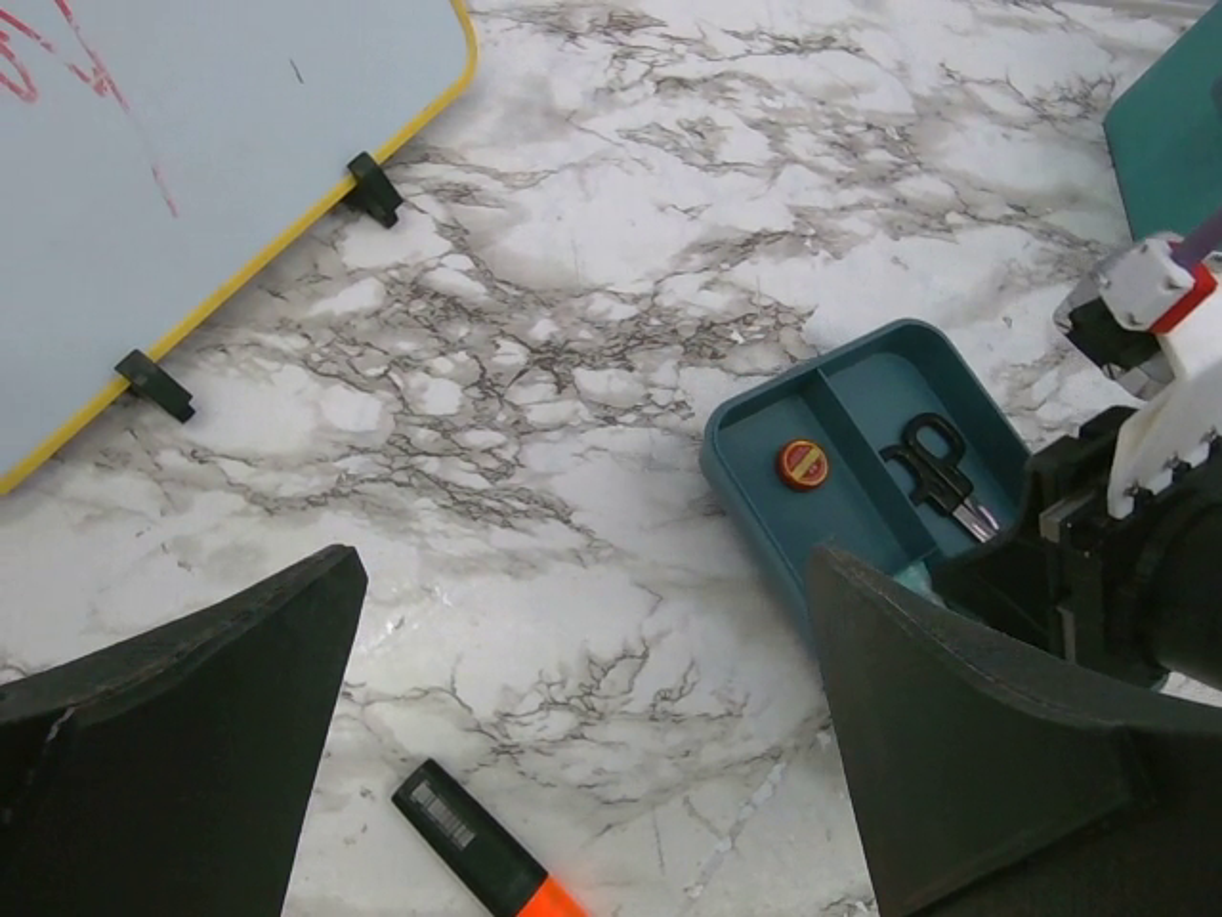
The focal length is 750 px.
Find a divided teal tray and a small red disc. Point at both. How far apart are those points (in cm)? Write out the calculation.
Divided teal tray: pixel (850, 400), depth ≈ 40.8 cm
Small red disc: pixel (804, 469), depth ≈ 37.9 cm
Offset across the image ≈ 4.9 cm
Depth offset = 40.8 - 37.9 = 2.9 cm
Straight-line distance = sqrt(offset across the image^2 + depth offset^2) = sqrt(4.9^2 + 2.9^2) = 5.7 cm
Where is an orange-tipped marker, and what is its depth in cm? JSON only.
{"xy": [468, 839], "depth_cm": 32.1}
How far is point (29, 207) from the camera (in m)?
0.299
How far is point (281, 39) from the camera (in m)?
0.347
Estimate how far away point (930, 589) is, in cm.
35.4
